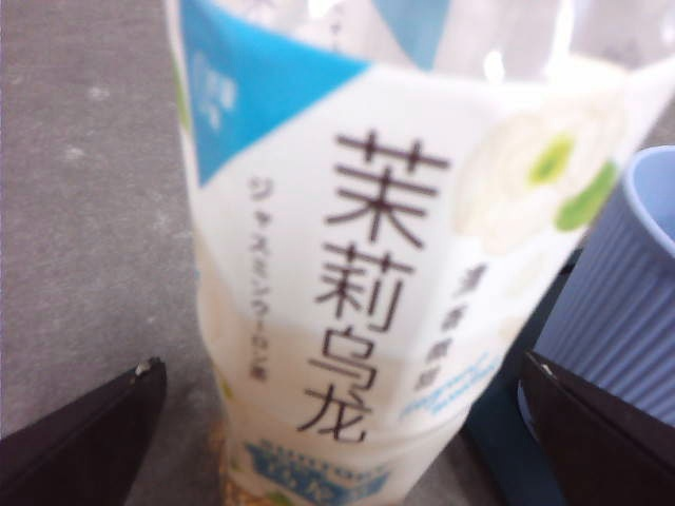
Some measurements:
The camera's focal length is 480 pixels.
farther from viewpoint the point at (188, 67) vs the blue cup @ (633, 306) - The blue cup @ (633, 306).
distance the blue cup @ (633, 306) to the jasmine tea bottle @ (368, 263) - 11 cm.
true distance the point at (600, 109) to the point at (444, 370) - 4 cm.
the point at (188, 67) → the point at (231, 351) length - 5 cm.
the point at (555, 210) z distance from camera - 6 cm.
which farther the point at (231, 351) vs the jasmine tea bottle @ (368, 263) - The point at (231, 351).
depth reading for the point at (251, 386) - 9 cm.
